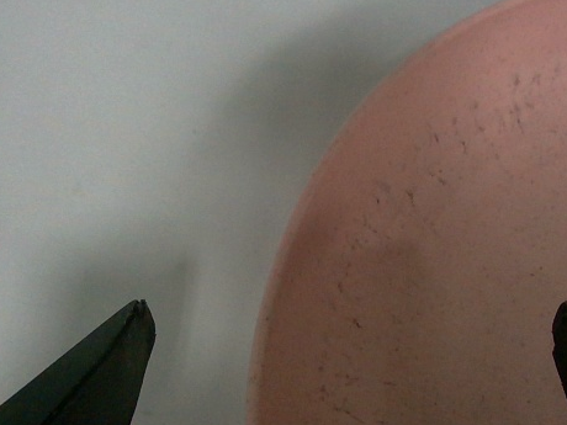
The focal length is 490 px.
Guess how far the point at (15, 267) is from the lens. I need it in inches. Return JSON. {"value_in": 5.3}
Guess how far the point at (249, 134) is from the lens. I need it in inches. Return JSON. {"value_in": 5.8}
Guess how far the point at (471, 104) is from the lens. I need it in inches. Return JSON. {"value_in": 5.2}
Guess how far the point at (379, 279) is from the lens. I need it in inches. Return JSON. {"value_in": 4.9}
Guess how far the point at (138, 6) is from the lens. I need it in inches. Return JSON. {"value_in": 6.4}
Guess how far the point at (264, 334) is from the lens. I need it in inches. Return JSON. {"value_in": 4.1}
